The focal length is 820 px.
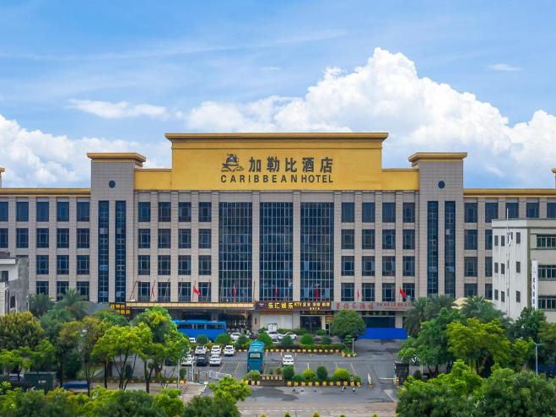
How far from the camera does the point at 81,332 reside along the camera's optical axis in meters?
69.9

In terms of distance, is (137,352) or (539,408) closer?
(539,408)

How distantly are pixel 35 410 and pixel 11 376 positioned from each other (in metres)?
30.6

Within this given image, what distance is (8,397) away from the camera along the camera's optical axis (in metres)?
47.9

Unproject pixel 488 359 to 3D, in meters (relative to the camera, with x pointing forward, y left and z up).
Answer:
(66.89, -17.14, -12.29)

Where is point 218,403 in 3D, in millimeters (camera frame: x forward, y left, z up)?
(44785, 3227, -10672)

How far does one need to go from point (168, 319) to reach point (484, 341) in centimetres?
2825

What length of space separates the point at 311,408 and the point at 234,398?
14994 mm

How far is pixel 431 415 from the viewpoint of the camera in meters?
43.3

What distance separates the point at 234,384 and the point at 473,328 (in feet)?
78.2

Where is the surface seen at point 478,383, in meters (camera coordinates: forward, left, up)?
(50.92, -12.47, -10.87)

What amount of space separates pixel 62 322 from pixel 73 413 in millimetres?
32216

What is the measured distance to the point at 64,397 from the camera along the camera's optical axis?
45.6 metres

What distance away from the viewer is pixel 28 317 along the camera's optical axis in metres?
71.6

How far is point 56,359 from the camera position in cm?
7068

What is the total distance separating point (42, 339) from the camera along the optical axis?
7056cm

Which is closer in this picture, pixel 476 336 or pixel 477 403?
pixel 477 403

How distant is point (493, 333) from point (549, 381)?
20.9 metres

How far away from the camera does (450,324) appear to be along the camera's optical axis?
69.1 meters

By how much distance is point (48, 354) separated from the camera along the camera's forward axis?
68059 millimetres

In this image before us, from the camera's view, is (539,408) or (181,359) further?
(181,359)
